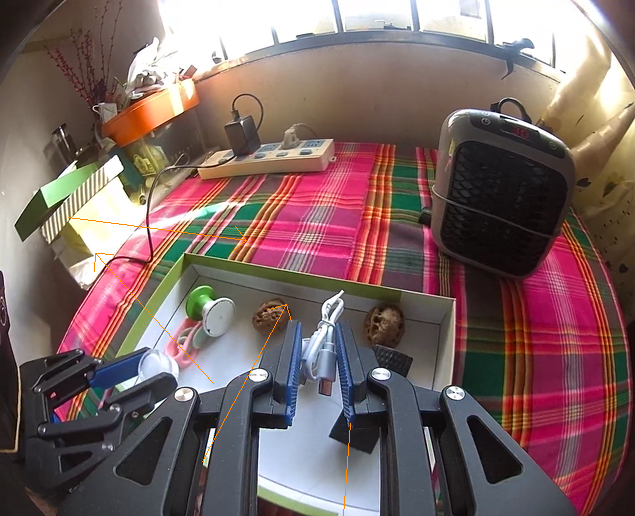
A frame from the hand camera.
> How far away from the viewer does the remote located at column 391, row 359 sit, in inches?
5.3
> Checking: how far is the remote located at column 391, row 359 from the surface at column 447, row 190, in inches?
5.1
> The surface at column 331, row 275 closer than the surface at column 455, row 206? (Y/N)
N
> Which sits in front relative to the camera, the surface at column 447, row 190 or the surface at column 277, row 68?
surface at column 447, row 190
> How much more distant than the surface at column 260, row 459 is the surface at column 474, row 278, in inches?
2.5
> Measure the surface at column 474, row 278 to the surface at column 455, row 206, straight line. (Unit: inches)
2.8
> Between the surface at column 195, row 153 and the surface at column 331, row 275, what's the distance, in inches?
21.4
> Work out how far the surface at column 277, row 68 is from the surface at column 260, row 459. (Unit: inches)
23.5
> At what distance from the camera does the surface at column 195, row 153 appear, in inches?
20.9
